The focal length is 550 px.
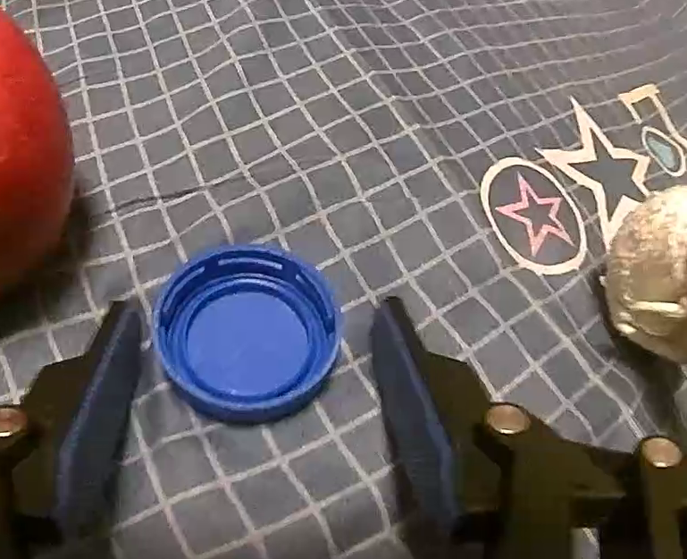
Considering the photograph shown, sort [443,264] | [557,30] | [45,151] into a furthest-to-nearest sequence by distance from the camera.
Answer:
[557,30] > [443,264] > [45,151]

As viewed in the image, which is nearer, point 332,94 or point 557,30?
point 332,94

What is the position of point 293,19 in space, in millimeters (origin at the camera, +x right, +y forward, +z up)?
(-16, 178, 91)

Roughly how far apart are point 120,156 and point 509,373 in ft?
0.382

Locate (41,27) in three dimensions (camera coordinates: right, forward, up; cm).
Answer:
(-10.2, 15.1, 8.4)

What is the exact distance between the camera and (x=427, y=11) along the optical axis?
0.207 metres

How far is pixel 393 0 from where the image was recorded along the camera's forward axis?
20.5cm

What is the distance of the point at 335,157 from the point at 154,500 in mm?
101

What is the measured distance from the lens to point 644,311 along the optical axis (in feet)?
0.420

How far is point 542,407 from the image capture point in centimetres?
13.1

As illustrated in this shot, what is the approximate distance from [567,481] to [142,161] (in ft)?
0.408

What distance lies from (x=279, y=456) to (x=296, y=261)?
0.043 meters

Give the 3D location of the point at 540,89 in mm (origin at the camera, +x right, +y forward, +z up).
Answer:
(80, 197, 70)

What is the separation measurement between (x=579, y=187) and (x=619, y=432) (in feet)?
0.272

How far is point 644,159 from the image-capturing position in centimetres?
19.2

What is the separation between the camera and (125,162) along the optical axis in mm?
135

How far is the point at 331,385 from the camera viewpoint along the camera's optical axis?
0.121 metres

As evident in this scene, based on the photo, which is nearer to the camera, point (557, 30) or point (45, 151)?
point (45, 151)

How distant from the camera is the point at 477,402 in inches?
3.38

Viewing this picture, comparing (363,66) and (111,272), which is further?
(363,66)

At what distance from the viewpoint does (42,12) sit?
154mm

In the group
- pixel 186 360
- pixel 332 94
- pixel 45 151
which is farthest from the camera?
pixel 332 94

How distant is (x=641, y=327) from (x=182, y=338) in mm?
115
